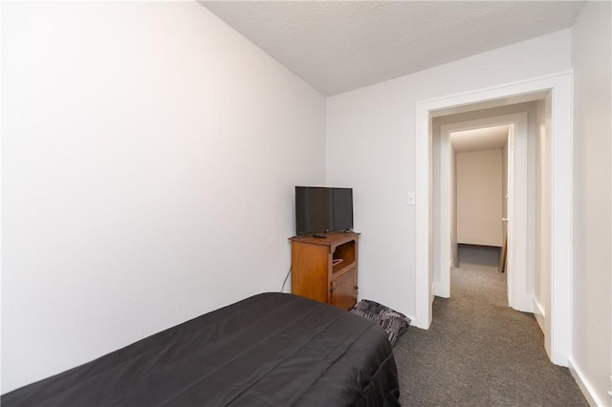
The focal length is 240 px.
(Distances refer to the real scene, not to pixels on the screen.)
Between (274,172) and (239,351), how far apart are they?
145 centimetres

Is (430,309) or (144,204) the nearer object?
(144,204)

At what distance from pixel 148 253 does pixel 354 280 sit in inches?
77.5

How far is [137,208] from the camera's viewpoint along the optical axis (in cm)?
127

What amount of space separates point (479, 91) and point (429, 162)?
693 millimetres

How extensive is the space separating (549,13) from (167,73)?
2.49 metres

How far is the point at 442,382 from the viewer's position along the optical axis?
1609 millimetres

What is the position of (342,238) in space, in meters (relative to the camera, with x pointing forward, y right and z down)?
(2.33, 0.36, 0.34)

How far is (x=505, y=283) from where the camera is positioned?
344 centimetres

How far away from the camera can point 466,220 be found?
230 inches

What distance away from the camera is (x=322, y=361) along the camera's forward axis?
1021mm

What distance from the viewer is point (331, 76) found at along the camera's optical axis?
244 cm

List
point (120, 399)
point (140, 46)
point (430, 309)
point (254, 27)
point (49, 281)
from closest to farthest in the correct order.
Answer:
point (120, 399)
point (49, 281)
point (140, 46)
point (254, 27)
point (430, 309)

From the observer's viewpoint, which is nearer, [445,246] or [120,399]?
[120,399]

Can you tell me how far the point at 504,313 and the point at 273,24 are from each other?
3524 millimetres

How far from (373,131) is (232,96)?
151 cm

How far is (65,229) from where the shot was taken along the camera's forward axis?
1.04 meters

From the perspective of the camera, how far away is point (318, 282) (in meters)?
2.16

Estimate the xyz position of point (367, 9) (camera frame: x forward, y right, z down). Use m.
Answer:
(1.56, 0.40, -1.27)

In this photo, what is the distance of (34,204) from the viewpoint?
0.97m

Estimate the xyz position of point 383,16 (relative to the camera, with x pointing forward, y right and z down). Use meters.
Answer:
(1.63, 0.53, -1.27)

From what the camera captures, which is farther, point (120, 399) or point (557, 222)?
point (557, 222)

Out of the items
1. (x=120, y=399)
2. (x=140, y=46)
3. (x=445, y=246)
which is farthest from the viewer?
(x=445, y=246)
